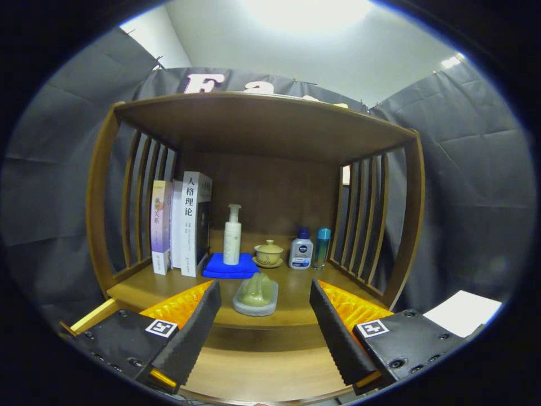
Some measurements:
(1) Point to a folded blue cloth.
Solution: (230,270)
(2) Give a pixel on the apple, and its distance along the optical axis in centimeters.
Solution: Can't see any apple
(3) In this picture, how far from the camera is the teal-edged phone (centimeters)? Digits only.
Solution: Teal-edged phone not found
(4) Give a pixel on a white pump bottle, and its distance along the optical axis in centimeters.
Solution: (232,237), 45.2 centimeters
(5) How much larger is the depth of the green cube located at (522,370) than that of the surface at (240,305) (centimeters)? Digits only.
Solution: No green cube in view
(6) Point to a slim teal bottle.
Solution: (322,247)
